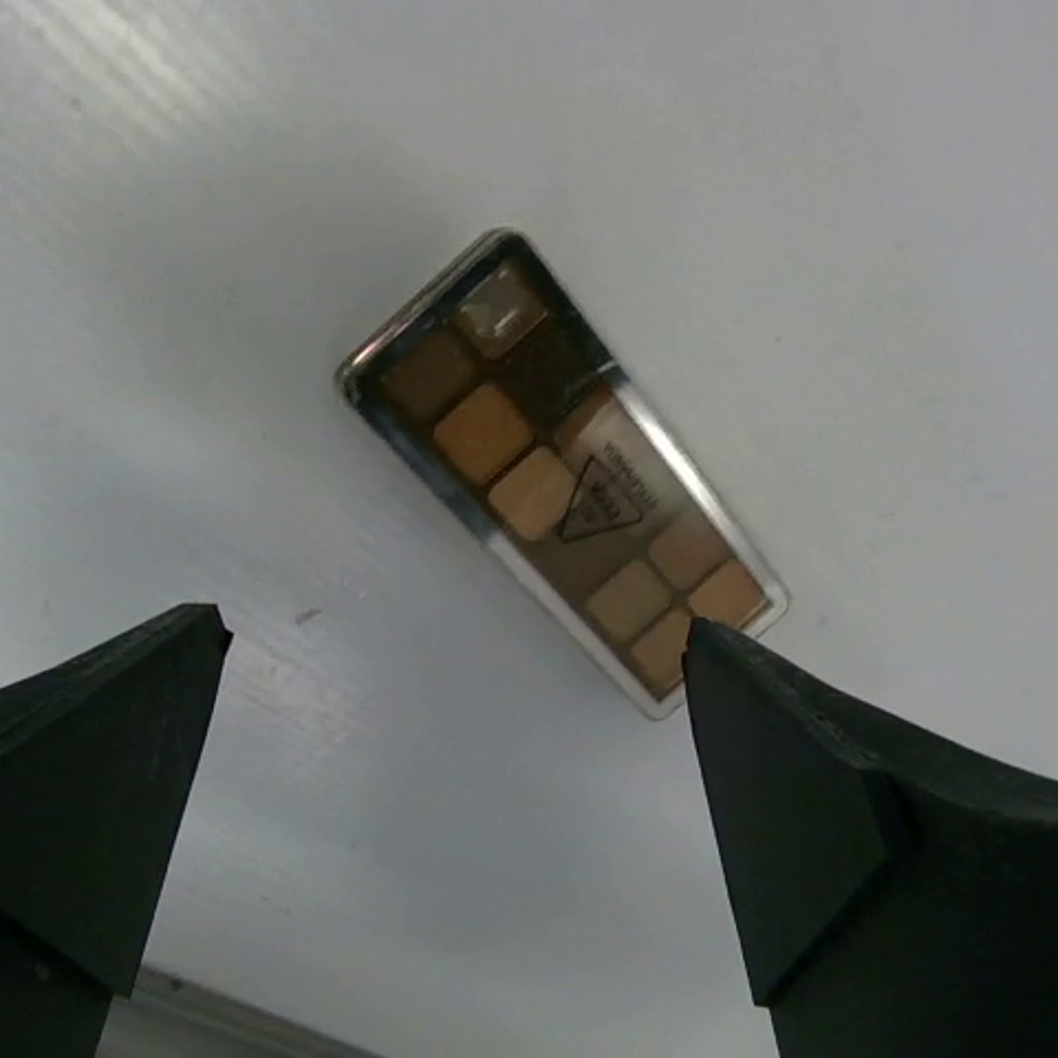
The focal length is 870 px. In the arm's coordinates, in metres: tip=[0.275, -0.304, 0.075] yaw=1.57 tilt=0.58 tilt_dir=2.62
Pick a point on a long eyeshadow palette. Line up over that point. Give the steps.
Long eyeshadow palette: pixel (492, 386)
Spot straight below the gripper: (371, 507)
Gap right in the image ≈ 0.028 m
Gap up in the image ≈ 0.029 m
Image right, in the arm's axes = (cos(yaw), sin(yaw)) = (cos(1.57), sin(1.57)) = (0.001, 1.000)
Image up, in the arm's axes = (-sin(yaw), cos(yaw)) = (-1.000, 0.001)
Move = gap right × image right + gap up × image up = 0.028 × (0.001, 1.000) + 0.029 × (-1.000, 0.001) = (-0.029, 0.028) m
Target = tip + move = (0.275, -0.304) + (-0.029, 0.028) = (0.246, -0.276) m
Distance to move = √((-0.029)² + 0.028²) = 0.040 m
Lined up to begin with (within 0.02 m)? 0.040 ≥ 0.02, so no
